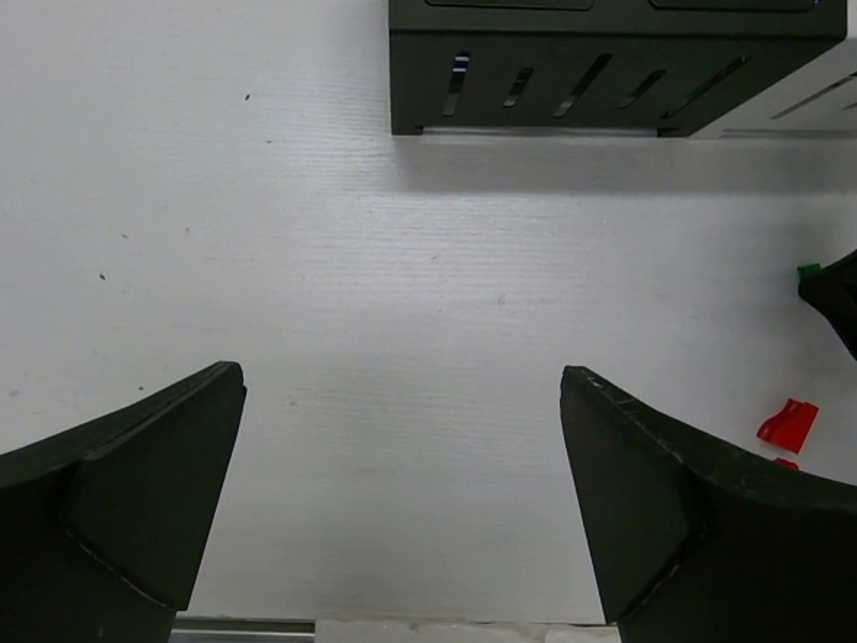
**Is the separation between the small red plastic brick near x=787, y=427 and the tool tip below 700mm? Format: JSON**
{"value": true}

